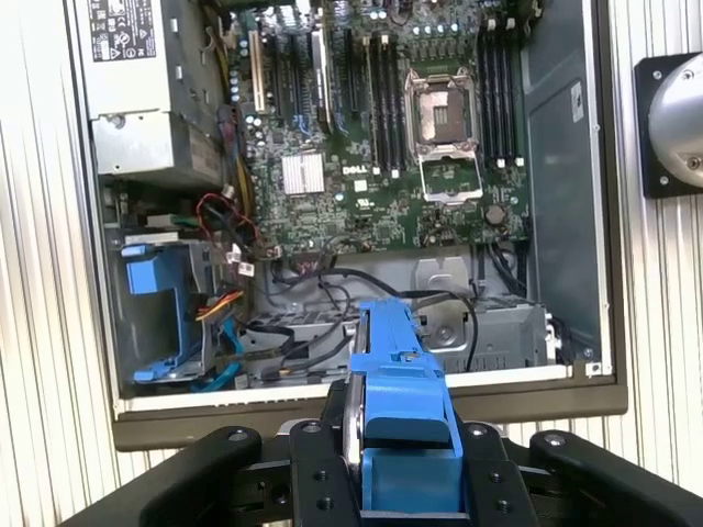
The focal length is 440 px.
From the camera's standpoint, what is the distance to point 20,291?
52.2 centimetres

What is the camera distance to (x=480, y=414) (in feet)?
1.143

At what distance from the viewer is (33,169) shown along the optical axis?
515mm

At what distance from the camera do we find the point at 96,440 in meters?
0.531

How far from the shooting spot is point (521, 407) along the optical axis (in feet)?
1.138

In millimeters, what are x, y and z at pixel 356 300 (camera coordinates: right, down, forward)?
(6, 35, 506)

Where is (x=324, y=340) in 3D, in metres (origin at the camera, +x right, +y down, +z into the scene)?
(-0.025, 0.068, 0.413)

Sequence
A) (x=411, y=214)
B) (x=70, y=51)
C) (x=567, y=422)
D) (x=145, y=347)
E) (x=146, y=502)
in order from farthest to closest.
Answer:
1. (x=567, y=422)
2. (x=411, y=214)
3. (x=145, y=347)
4. (x=70, y=51)
5. (x=146, y=502)

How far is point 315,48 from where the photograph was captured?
412mm

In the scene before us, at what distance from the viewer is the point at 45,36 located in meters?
0.504

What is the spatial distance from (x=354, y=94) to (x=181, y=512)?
1.499ft

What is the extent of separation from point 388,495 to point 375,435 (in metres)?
0.014

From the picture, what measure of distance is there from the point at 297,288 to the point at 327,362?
123 millimetres

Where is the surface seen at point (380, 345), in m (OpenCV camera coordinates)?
(0.010, 0.026, 0.149)

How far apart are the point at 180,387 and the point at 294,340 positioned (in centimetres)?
10.8

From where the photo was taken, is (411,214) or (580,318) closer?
(580,318)

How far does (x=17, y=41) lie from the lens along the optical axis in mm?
503

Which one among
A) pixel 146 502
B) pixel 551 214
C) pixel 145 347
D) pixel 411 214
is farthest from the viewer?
pixel 411 214

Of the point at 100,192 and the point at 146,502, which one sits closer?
the point at 146,502

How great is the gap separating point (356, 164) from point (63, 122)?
355mm

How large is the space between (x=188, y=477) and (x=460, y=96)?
1.571 ft

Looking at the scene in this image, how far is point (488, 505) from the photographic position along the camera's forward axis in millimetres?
82
